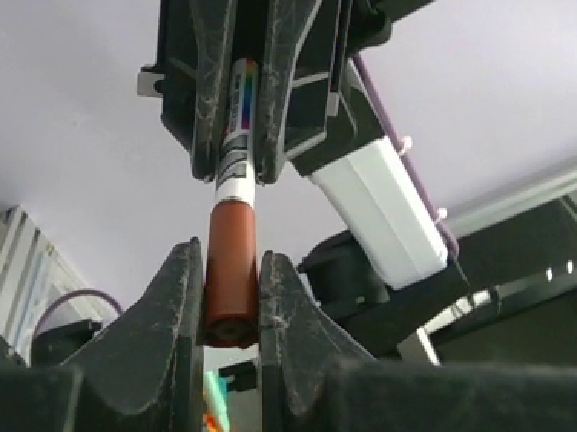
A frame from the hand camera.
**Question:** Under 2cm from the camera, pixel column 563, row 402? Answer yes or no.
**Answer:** No

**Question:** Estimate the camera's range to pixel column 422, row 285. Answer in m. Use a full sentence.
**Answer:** Pixel column 422, row 285 is at a depth of 0.538m.

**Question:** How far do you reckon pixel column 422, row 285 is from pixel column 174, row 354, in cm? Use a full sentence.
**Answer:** Pixel column 422, row 285 and pixel column 174, row 354 are 46.8cm apart.

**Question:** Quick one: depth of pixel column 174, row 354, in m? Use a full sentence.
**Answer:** The range from the camera to pixel column 174, row 354 is 0.087m.

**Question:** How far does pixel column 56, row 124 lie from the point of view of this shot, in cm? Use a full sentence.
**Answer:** From where the picture was taken, pixel column 56, row 124 is about 78.0cm away.

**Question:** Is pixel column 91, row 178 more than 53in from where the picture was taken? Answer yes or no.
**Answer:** No

